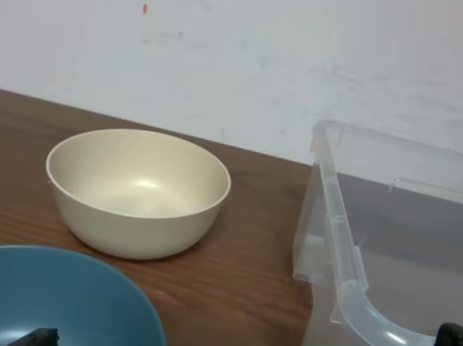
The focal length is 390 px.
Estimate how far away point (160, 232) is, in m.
0.324
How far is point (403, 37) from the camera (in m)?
0.506
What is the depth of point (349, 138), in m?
0.374
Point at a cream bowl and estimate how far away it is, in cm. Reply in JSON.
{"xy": [142, 184], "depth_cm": 43.9}
